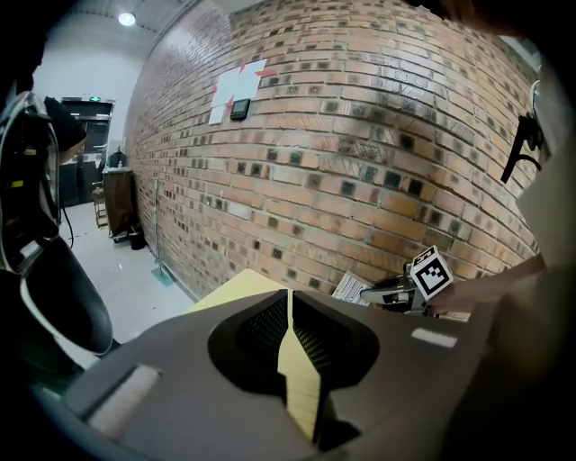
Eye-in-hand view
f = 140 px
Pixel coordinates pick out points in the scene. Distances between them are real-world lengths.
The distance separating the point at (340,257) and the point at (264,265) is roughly 0.32 meters.
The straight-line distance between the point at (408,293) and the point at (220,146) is 0.82 meters.
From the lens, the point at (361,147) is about 0.34 meters away.
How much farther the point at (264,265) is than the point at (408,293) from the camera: 0.38 meters.
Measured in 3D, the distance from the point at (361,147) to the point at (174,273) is 1.76 meters.
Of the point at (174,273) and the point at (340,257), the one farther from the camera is the point at (174,273).
